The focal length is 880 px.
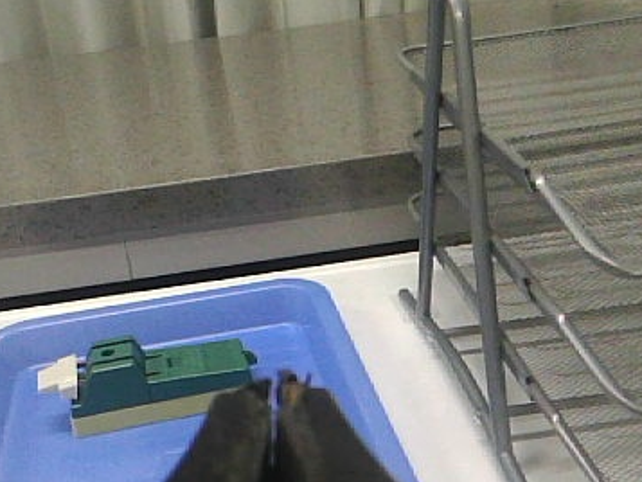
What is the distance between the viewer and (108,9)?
1217 mm

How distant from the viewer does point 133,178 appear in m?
0.745

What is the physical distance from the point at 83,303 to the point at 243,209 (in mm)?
159

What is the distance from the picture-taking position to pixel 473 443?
539 millimetres

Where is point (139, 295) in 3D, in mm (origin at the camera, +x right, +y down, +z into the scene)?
(-155, 47, 746)

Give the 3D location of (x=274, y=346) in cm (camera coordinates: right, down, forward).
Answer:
(-3.5, 7.8, 65.0)

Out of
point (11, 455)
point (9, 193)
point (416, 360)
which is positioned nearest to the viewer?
point (11, 455)

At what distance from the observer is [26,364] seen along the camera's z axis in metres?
0.643

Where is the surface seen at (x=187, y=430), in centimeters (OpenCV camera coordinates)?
(-8.6, 12.2, 56.3)

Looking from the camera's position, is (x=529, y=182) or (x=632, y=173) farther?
(x=632, y=173)

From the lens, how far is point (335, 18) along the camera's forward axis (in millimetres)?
1271

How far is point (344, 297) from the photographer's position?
2.346 feet

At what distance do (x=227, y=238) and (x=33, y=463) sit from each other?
0.902ft

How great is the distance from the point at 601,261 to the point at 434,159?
19.7 cm

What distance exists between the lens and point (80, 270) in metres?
0.749

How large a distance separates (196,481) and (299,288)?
58.2 cm

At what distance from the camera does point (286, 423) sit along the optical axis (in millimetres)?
108

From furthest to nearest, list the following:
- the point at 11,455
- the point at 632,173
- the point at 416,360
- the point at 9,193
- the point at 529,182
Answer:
the point at 9,193 > the point at 416,360 > the point at 11,455 > the point at 632,173 > the point at 529,182

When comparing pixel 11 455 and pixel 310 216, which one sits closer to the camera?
pixel 11 455

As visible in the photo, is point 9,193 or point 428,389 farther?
point 9,193

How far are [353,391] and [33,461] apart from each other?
207mm

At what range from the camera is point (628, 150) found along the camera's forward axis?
53.0 cm

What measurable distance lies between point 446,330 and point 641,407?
243mm
